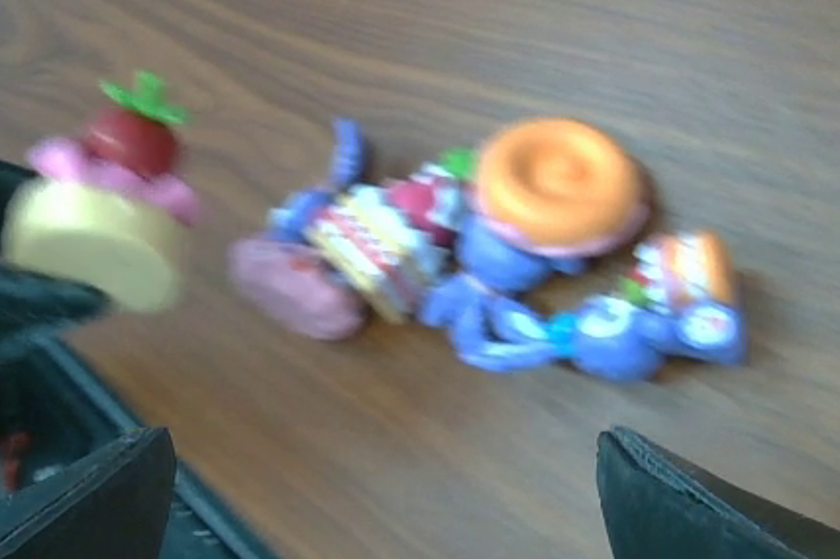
Q: With respect to the gripper, is the green flower at (148, 102) located on the left or on the right?
A: left
Q: Find the distance between the green flower at (148, 102) and the camera. Give it in cm.
A: 23.8
